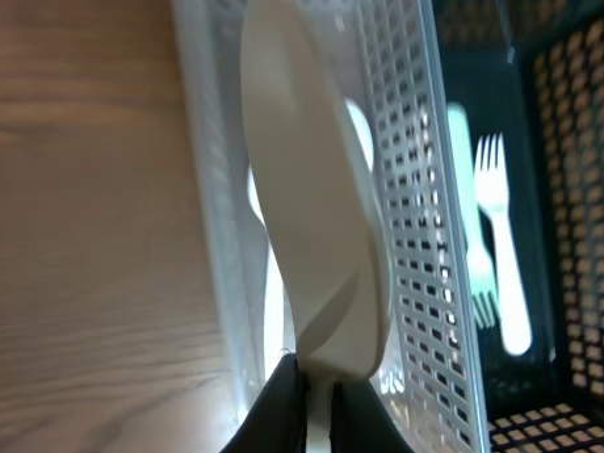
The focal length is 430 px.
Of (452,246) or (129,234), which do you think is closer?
(452,246)

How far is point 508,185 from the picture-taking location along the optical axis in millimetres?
313

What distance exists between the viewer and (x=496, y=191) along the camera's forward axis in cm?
31.2

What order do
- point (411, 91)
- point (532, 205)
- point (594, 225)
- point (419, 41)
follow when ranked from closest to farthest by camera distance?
point (419, 41) < point (411, 91) < point (594, 225) < point (532, 205)

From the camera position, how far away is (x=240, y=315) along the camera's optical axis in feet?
0.96

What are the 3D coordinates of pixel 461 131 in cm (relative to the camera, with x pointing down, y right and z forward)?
(-6.9, 11.7, 30.7)

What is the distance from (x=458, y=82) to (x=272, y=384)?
29.4 cm

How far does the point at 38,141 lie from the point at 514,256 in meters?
0.34

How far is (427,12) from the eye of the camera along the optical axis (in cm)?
21.2

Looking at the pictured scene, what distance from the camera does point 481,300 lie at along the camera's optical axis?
1.019ft

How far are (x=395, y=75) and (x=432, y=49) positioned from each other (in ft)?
0.14

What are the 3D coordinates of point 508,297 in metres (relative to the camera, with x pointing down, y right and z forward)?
(0.053, 0.155, 0.314)

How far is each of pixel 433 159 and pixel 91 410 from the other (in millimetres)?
266

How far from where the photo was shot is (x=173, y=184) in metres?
0.29

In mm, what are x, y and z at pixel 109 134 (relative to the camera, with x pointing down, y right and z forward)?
(-60, -126, 282)

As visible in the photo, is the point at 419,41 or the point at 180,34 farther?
the point at 180,34

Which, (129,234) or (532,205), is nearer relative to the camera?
(129,234)

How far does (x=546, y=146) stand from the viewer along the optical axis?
30.1 centimetres

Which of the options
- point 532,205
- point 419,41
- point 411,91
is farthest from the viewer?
point 532,205

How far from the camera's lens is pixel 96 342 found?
0.28 metres

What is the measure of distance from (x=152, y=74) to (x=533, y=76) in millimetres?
267

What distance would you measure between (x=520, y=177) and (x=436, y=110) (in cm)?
14.0

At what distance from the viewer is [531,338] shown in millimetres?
317
